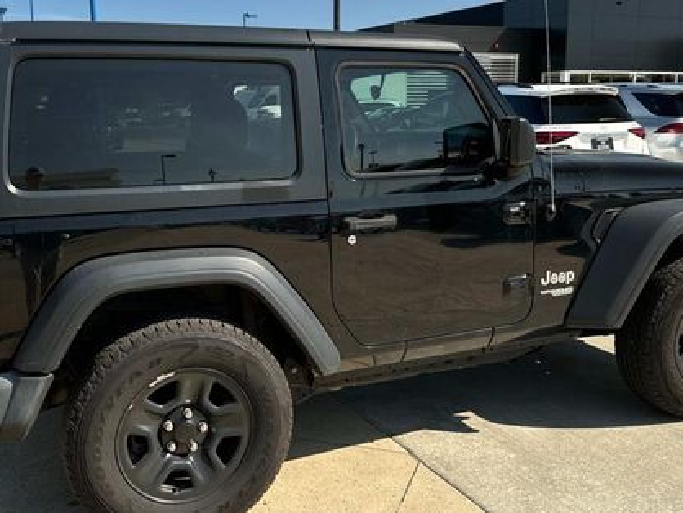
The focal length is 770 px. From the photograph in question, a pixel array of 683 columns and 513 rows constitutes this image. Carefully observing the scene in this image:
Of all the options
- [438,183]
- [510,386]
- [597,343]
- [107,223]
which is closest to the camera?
[107,223]

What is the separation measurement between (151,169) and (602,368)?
10.4ft

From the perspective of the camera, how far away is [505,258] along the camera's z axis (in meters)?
3.39

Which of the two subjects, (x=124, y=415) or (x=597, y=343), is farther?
(x=597, y=343)

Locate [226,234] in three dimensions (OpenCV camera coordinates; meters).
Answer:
(-0.42, -0.08, 2.81)

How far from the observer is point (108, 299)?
271cm

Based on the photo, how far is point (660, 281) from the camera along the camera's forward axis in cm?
372

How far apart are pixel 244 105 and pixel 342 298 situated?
2.78 ft

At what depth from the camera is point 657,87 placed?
38.8ft

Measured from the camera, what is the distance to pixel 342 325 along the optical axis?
310cm

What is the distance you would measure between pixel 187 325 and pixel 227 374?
241mm

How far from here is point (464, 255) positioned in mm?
3282

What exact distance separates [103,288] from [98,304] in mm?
62

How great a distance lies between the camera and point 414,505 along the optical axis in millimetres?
3150

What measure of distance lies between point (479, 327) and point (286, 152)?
1174mm

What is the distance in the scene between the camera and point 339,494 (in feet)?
10.7

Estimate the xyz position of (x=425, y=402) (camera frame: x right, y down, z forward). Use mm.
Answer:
(449, 780, 4194)

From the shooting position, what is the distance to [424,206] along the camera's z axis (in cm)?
316

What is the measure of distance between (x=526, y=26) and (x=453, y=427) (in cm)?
2755

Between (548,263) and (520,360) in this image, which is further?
(520,360)

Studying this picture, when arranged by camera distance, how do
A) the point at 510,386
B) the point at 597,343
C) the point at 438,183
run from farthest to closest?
the point at 597,343 > the point at 510,386 > the point at 438,183

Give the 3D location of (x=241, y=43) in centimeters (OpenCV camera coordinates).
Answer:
(-39, -82, 290)
